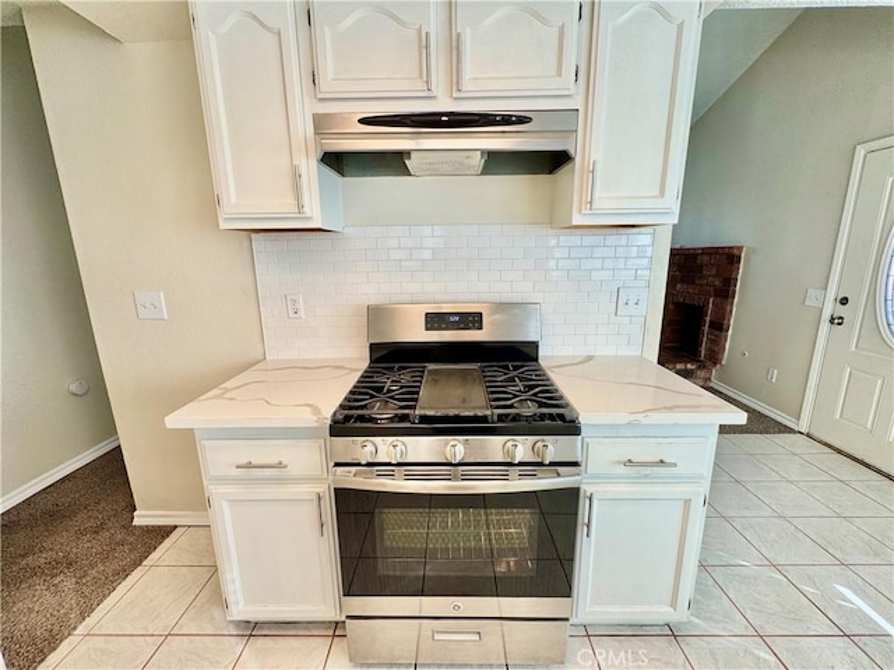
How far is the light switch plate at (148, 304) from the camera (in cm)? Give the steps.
Endpoints: (134, 305), (166, 305)
Real size ≈ 14.7 cm
Size in pixels = 166 - 134 = 32 px
Focal length ≈ 390 px
Distance = focal length * real size / size in pixels = 390 * 14.7 / 32 = 179.2 cm
